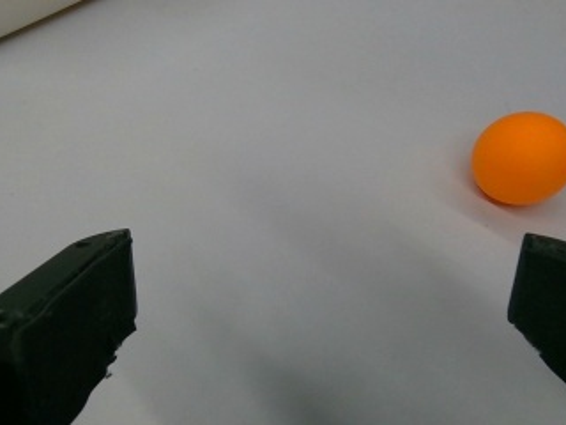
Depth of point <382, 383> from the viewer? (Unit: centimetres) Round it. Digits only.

13

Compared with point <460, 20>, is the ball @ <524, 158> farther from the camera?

no

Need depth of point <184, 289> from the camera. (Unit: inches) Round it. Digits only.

6

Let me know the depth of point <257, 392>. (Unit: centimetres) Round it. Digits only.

13

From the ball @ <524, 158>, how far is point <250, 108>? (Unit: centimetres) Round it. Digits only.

14

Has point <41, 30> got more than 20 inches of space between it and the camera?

no

